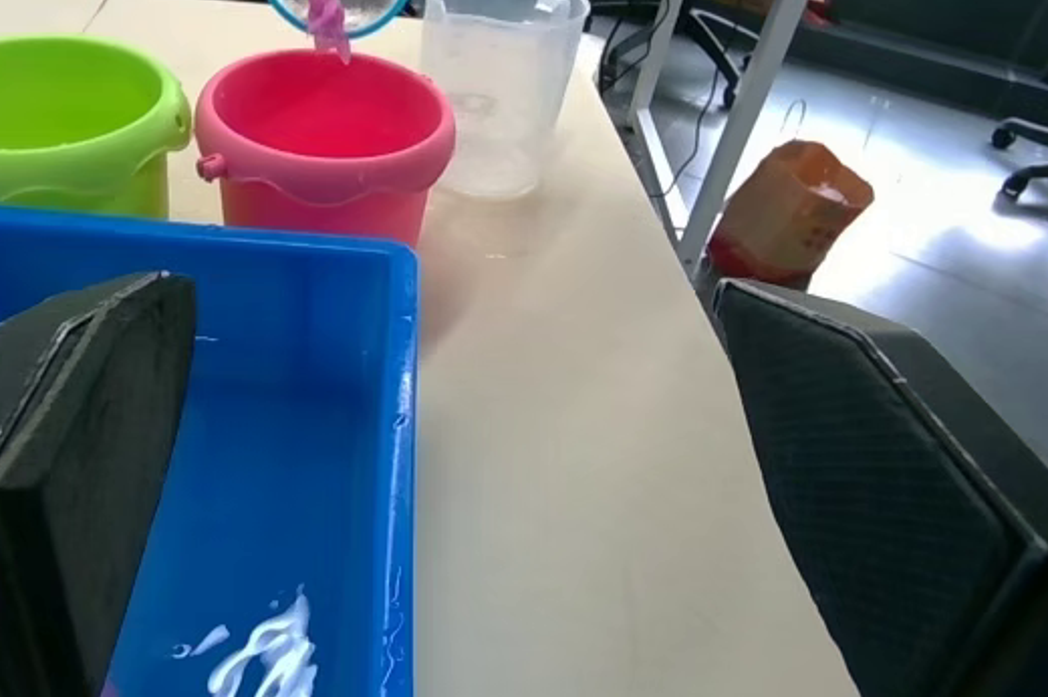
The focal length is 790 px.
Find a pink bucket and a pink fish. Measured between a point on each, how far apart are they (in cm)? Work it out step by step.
Pink bucket: at (349, 162), depth ≈ 30.2 cm
Pink fish: at (327, 21), depth ≈ 37.0 cm
Offset across the image ≈ 7.6 cm
Depth offset = 37.0 − 30.2 = 6.8 cm
Distance = √(offset across the image² + depth offset²) = √(7.6² + 6.8²) = 10.2 cm
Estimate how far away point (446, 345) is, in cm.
36.8
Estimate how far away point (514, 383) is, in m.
0.35
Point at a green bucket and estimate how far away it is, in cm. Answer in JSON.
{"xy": [41, 121], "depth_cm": 37.2}
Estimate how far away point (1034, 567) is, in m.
0.06
